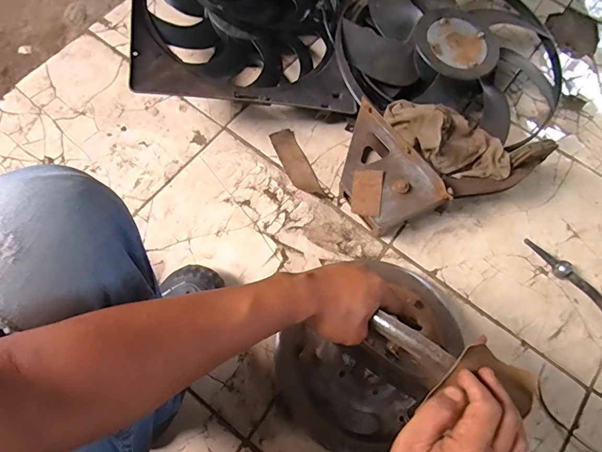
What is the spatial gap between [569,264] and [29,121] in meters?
1.04

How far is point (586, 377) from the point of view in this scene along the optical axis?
681mm

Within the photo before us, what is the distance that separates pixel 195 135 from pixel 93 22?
0.35 meters

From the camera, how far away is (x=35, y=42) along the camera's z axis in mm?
843

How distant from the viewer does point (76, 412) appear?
243 mm

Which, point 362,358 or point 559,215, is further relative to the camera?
point 559,215

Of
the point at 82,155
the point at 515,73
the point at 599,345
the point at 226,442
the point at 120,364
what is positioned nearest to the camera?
the point at 120,364

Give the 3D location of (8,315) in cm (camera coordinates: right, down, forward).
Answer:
(-18.7, 5.7, 26.2)

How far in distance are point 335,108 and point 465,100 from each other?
273mm

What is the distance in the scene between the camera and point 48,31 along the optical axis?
0.86 meters

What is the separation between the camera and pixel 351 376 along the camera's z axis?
2.146 feet

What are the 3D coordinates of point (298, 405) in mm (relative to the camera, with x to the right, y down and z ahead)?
(-4, 280, 638)

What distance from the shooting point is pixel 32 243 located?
0.861ft

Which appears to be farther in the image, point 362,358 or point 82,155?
point 82,155

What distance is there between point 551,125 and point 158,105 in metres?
0.80

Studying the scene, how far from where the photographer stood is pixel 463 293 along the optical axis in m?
0.73

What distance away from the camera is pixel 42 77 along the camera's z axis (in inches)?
32.16

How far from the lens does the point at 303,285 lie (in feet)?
1.18

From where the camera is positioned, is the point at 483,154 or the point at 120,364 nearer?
the point at 120,364

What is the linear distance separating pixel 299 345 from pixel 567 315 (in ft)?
1.55

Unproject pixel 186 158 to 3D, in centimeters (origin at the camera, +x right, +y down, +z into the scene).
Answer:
(-22.3, -13.1, 79.3)

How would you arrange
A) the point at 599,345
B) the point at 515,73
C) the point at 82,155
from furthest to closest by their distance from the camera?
1. the point at 515,73
2. the point at 82,155
3. the point at 599,345

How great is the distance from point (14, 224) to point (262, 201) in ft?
1.72
